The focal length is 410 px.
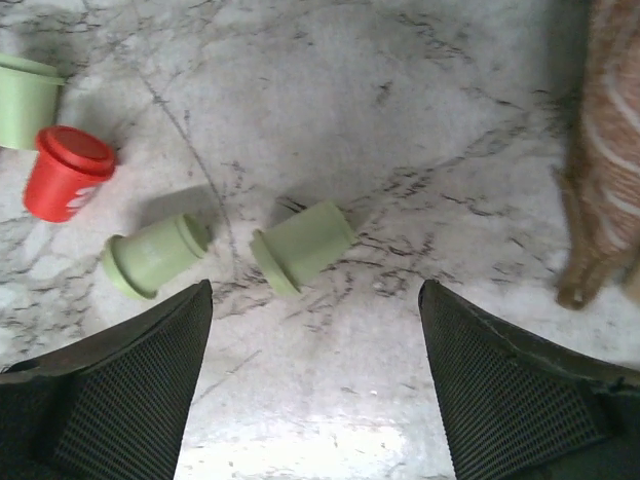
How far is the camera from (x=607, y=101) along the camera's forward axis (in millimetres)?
137

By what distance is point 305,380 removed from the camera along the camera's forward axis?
0.211 meters

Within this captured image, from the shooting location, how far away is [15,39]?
0.221 m

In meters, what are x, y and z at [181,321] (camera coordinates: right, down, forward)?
(-0.040, 0.023, 0.116)

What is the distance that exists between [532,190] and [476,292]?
54 millimetres

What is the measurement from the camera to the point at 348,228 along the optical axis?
0.181 m

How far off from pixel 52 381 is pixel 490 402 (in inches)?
3.33

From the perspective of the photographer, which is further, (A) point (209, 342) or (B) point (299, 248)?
(A) point (209, 342)

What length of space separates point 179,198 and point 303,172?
68 millimetres

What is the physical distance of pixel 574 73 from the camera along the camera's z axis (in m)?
0.181

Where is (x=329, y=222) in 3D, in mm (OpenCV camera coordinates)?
(4, -8, 178)

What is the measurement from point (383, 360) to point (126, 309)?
143mm

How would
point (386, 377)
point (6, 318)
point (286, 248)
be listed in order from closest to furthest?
point (286, 248) → point (386, 377) → point (6, 318)

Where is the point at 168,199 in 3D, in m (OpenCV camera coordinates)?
(-0.080, -0.021, 0.215)

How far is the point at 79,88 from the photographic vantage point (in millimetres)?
218

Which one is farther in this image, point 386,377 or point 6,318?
point 6,318

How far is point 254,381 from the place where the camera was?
8.48 inches

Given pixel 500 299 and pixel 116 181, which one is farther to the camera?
pixel 116 181

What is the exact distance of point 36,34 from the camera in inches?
8.64

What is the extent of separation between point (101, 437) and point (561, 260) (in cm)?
19.4

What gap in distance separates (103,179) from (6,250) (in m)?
0.088

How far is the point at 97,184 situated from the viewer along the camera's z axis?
0.204 metres

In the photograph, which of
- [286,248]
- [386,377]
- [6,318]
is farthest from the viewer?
[6,318]
